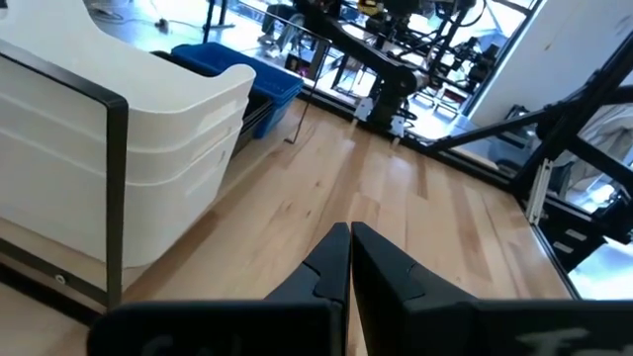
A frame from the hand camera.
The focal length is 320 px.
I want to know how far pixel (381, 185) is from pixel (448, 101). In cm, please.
roughly 378.3cm

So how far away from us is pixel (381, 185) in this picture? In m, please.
roughly 0.565m

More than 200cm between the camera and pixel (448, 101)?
yep

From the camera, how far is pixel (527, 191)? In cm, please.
roughly 76.9cm

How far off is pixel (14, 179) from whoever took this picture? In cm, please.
roughly 18.9cm

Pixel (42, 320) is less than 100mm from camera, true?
nope

